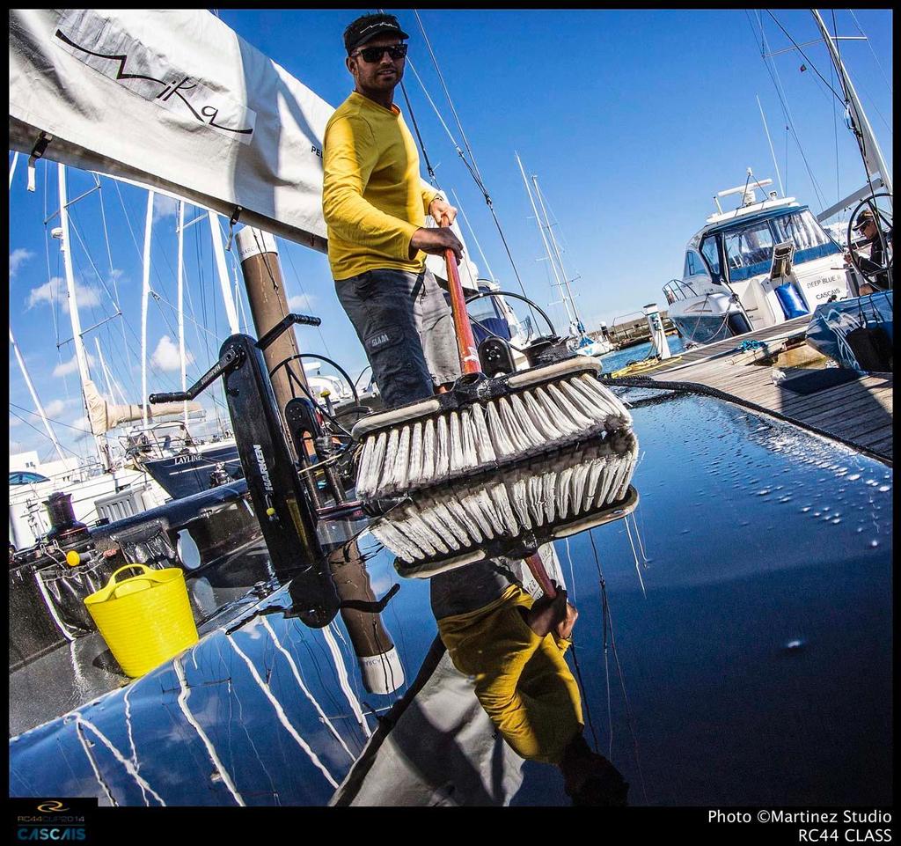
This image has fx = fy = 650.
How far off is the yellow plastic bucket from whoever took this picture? ~2.08 m
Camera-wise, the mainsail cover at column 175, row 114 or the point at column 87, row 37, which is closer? The point at column 87, row 37
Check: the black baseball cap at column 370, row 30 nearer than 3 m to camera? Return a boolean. True
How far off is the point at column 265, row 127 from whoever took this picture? ~2.72 m
